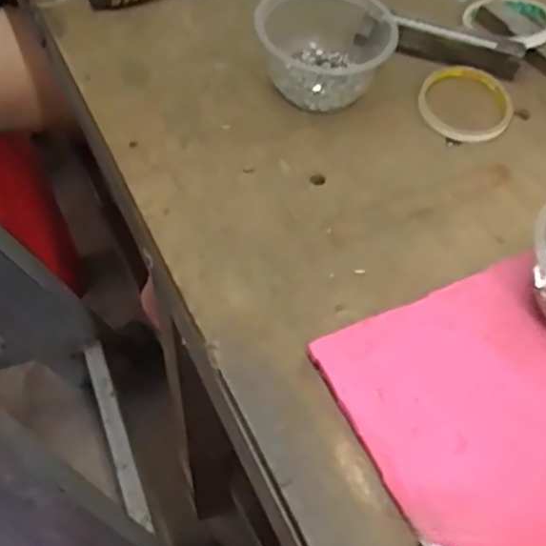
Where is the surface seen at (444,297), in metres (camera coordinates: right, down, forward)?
(0.120, 0.017, 0.489)

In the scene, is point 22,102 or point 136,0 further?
point 22,102

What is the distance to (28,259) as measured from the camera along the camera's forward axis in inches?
34.33

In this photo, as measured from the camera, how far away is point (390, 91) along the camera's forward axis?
61.7cm

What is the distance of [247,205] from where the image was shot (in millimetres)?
542

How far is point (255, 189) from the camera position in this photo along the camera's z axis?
55.3 centimetres

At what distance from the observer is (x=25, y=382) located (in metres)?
1.145

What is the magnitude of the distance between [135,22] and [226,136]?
0.160 meters

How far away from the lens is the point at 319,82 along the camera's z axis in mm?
609

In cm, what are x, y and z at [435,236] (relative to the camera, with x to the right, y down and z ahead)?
(12.6, -2.8, 54.2)

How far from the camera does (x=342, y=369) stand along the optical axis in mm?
459

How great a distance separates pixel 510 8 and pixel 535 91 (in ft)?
0.354

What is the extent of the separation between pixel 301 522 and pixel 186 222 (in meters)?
0.232

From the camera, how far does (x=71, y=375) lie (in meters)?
1.137

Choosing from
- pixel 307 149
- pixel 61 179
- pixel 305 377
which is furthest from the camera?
pixel 61 179

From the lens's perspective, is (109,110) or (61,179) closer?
(109,110)

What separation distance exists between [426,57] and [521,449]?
0.370 m

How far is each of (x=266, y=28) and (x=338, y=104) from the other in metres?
0.087

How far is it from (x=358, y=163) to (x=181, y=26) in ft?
0.713

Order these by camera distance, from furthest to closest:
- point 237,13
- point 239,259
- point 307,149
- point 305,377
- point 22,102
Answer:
point 22,102 → point 237,13 → point 307,149 → point 239,259 → point 305,377

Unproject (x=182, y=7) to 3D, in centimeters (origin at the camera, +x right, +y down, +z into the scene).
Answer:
(-8.3, -24.6, 66.3)

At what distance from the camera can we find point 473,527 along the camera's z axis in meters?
0.404

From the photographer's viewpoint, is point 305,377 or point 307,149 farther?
point 307,149
